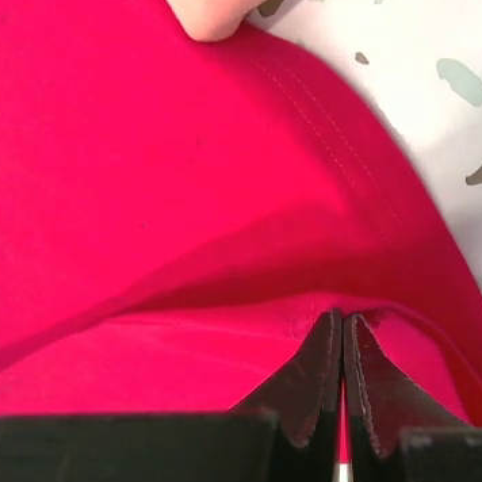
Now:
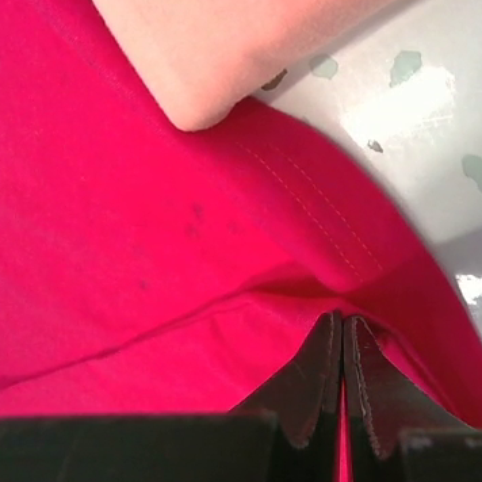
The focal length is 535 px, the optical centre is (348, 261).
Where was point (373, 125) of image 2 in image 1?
[360, 41]
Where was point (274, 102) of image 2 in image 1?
[271, 28]
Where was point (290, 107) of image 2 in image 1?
[286, 32]
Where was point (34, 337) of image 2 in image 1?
[26, 299]
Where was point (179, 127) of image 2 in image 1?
[192, 37]
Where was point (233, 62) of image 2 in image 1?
out of view
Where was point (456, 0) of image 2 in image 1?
out of view
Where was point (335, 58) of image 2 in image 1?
out of view
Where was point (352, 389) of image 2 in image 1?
on the gripper
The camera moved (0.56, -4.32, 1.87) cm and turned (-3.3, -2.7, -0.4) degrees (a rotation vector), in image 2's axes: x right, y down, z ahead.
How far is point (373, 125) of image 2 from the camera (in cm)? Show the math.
Match in image 1: (360, 41)
Lens distortion: small
Corrected for the turn = (360, 41) rotated by (3.3, 2.7, 0.4) degrees = (388, 4)
Shift in y = 4 - 125 = -121 px
Pixels from centre = 4 - 261 = -257 px
Depth = (focal length * move down - pixels from centre * move ahead) / shift = (535 * (-4.32) - (-257) * 1.87) / (-121) = (-2311.2 - (-480.59)) / (-121) = -1830.61 / (-121) = 15.1 cm
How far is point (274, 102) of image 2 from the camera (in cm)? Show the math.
Match in image 1: (271, 28)
Lens distortion: small
Corrected for the turn = (271, 28) rotated by (3.3, 2.7, 0.4) degrees = (297, -9)
Shift in y = -9 - 102 = -111 px
Pixels from centre = -9 - 261 = -270 px
Depth = (focal length * move down - pixels from centre * move ahead) / shift = (535 * (-4.32) - (-270) * 1.87) / (-111) = (-2311.2 - (-504.9)) / (-111) = -1806.3 / (-111) = 16.3 cm
